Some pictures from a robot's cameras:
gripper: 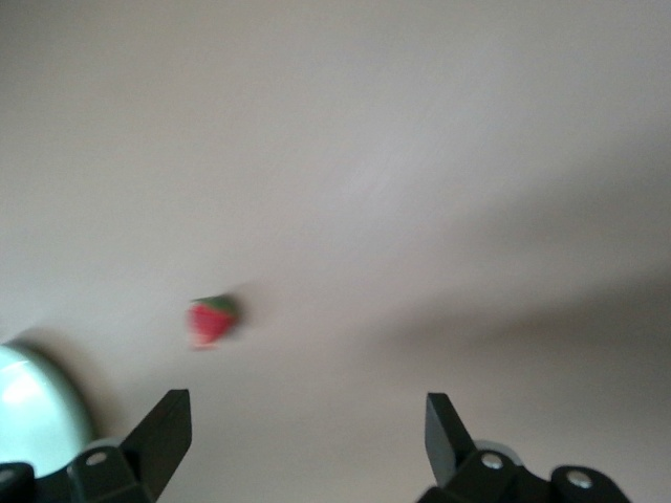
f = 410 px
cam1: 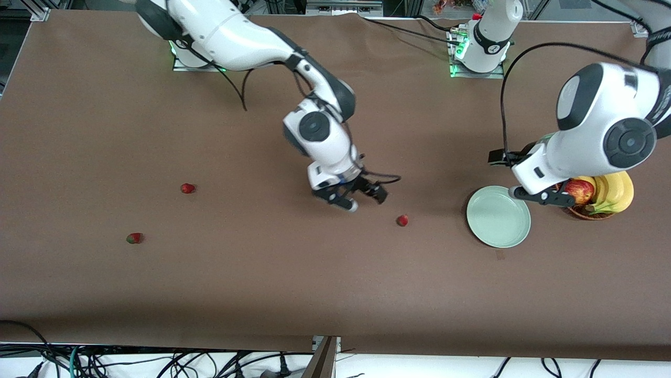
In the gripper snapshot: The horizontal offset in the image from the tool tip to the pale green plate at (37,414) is 28.9 cm left.
